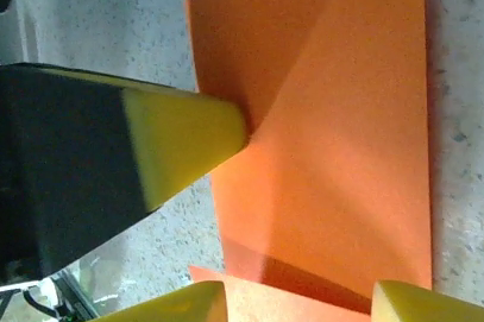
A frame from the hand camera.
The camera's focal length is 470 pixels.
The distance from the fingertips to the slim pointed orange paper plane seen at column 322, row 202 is 0.053 m.
